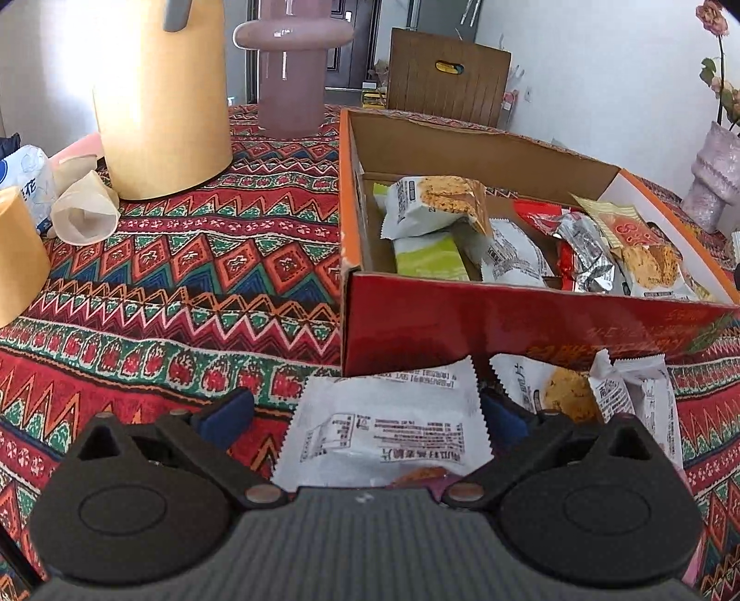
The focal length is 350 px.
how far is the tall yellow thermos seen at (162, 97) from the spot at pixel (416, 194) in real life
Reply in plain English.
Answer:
My estimate is 22.5 cm.
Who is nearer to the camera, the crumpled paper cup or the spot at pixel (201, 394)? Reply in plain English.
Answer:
The nearer one is the spot at pixel (201, 394).
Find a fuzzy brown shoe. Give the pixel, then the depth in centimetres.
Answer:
I can't answer that: there isn't a fuzzy brown shoe in the photo.
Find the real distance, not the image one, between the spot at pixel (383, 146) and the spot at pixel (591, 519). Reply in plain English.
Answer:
Just about 31.2 cm.
